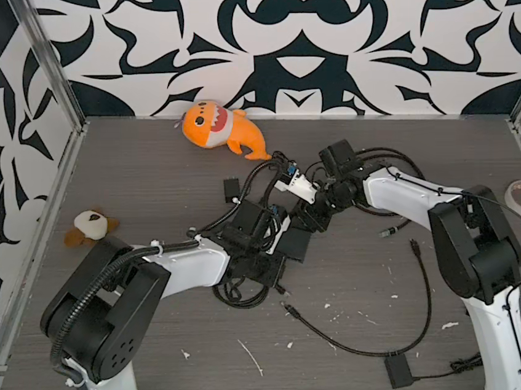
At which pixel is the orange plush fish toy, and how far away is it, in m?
(205, 124), 1.109 m
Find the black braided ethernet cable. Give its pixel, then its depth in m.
(426, 307), 0.916 m
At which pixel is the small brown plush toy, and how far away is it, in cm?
(90, 225), 99.8 cm
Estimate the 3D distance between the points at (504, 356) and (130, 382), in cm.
49.6
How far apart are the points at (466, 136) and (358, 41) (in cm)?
41.4
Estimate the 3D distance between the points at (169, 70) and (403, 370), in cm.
85.9
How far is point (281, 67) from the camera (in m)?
1.172
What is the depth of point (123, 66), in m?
1.159
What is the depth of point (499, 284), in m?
0.626
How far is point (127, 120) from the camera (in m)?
1.267
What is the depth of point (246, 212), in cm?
77.7
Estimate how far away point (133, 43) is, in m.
1.112
